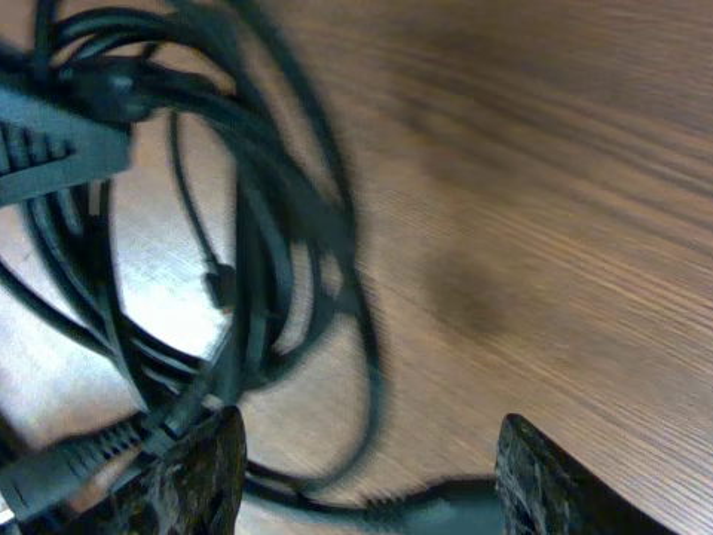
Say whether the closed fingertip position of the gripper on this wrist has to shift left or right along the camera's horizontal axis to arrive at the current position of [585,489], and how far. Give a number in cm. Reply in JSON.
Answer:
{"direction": "right", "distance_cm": 2.7}

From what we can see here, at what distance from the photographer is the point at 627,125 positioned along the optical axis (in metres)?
0.177

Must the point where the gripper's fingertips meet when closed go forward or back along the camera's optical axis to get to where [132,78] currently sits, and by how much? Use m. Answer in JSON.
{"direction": "forward", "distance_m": 0.044}

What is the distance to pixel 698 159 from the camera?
0.166 metres

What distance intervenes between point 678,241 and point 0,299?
46.7 centimetres

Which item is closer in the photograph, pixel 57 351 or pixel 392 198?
pixel 392 198

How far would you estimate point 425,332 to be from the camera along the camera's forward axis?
21.7cm

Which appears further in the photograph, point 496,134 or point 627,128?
point 496,134

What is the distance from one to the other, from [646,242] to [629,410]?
0.063 meters

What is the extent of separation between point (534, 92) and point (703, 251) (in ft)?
0.289

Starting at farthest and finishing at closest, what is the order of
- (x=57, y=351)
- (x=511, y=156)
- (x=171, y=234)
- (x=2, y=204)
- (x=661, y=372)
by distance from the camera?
(x=57, y=351), (x=171, y=234), (x=511, y=156), (x=661, y=372), (x=2, y=204)

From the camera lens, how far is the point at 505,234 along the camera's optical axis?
0.654 ft

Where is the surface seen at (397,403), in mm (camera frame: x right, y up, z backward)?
(19, -63, -223)

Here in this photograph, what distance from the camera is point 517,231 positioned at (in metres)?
0.197

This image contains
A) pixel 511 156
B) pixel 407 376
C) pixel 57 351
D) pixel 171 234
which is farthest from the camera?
pixel 57 351

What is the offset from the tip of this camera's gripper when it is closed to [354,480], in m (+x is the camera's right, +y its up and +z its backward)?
(-0.004, -0.069, -0.139)

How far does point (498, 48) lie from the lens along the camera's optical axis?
202mm

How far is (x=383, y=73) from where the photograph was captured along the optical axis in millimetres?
229

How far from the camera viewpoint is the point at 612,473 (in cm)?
17.8

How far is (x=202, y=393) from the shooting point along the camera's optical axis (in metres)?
0.152

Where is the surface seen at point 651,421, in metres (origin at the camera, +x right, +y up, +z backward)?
(0.109, -0.057, -0.172)

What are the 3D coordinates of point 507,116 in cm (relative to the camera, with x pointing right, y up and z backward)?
(6.4, 6.3, -20.0)

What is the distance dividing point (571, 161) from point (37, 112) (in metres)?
0.181

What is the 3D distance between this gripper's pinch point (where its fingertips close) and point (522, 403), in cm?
12.1

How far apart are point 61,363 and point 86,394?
3.5cm

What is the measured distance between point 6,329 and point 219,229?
0.242 metres

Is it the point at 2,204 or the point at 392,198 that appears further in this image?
the point at 392,198
